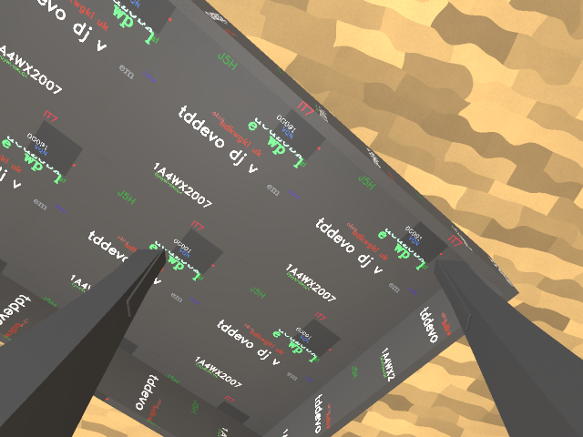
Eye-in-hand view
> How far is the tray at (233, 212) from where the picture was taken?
The tray at (233, 212) sits about 19.9 centimeters away.
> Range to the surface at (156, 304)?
Roughly 22.2 centimeters.
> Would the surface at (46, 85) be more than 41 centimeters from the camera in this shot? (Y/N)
N
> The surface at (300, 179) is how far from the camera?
Estimated at 19.1 centimeters.
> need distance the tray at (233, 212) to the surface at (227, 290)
Roughly 4.4 centimeters.
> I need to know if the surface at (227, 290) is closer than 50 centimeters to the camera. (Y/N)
Y
